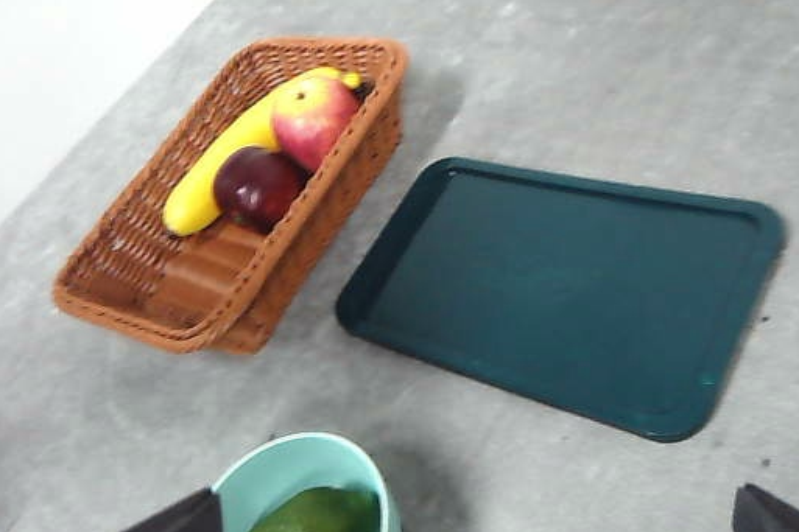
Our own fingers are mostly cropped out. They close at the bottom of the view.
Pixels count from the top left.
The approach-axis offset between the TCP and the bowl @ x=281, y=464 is 23.5 centimeters.
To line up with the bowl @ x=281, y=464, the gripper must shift left.
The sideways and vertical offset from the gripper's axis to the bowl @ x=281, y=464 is 11.0 centimeters to the left and 13.4 centimeters down.
